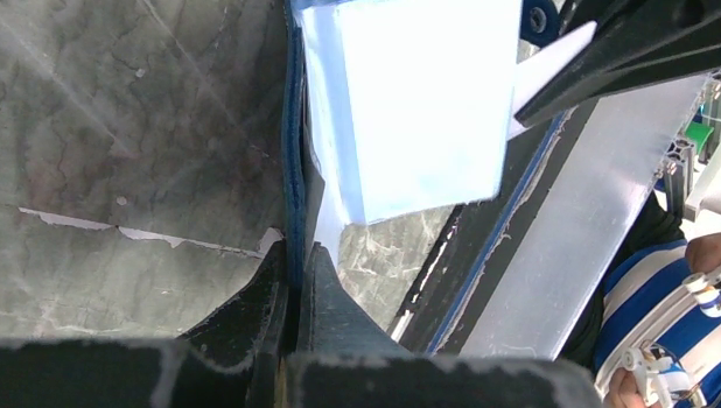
Q: Compared with pixel [208, 351], is pixel [272, 187] closer to the camera? (yes/no)
A: no
Q: Depth estimate for pixel [410, 344], please.
A: 332 millimeters
Q: What distance separates pixel [160, 292] from the camera?
A: 161 millimeters
Q: Tell me the distance between the camera and pixel [593, 142].
A: 426 millimeters
Q: What's the camera depth reading for pixel [71, 233]?
A: 129 millimeters
